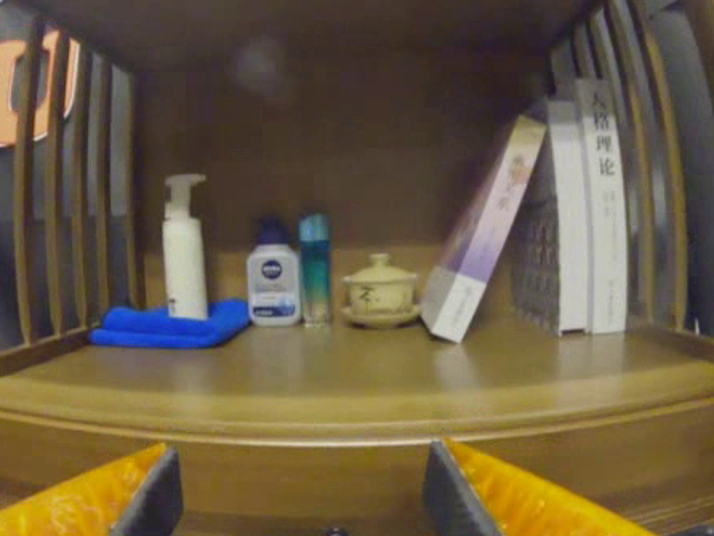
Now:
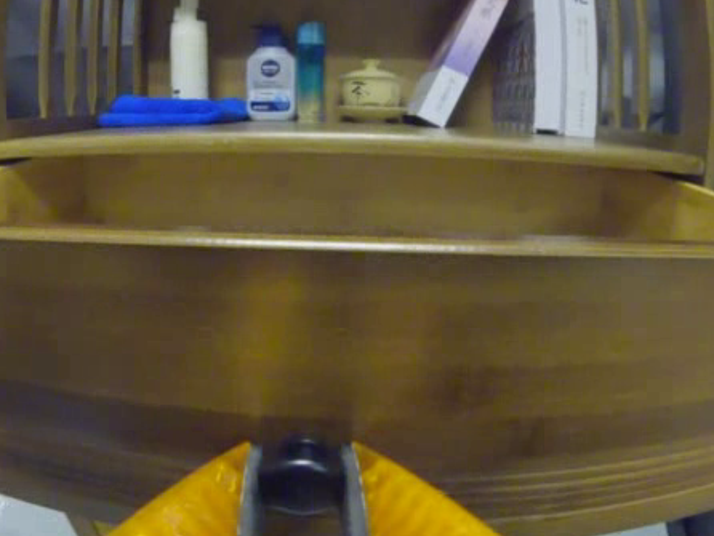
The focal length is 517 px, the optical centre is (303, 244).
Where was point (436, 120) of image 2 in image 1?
[453, 336]
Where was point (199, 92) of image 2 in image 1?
[196, 301]
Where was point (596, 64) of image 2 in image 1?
[625, 246]
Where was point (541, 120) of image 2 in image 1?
[567, 320]
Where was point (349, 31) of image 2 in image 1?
[355, 215]
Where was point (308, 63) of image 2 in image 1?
[312, 260]
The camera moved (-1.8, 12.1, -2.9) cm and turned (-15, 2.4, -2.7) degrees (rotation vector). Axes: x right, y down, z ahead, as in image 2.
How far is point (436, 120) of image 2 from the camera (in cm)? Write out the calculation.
In image 1: (453, 336)
Lens distortion: too large to triangulate
Depth by eye: about 48.8 cm
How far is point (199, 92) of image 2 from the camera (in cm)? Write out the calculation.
In image 1: (196, 301)
Lens distortion: too large to triangulate
Depth by eye: about 58.1 cm
